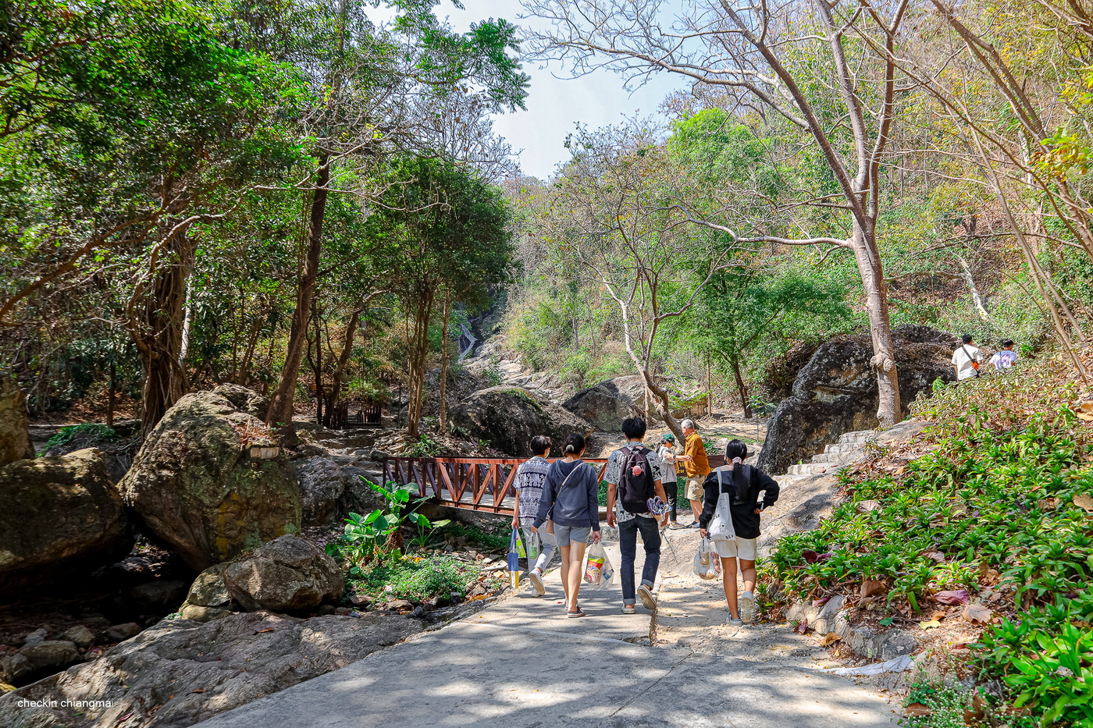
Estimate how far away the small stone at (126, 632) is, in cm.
666.8
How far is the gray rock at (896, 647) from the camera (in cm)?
324.0
